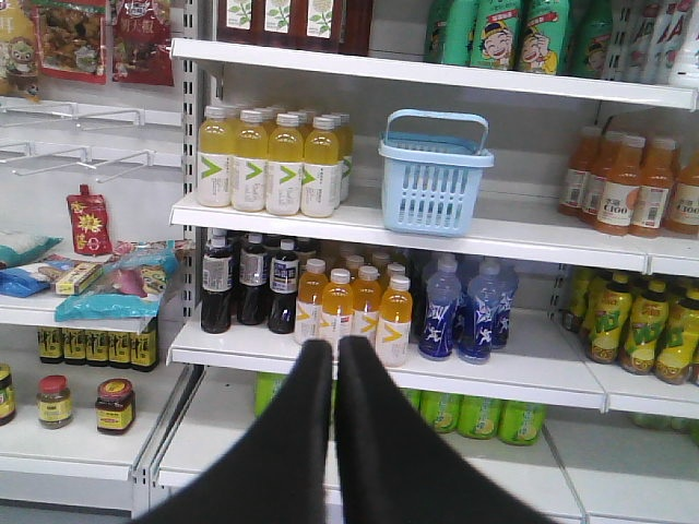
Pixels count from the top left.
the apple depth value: Apple not visible
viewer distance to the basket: 0.931 m
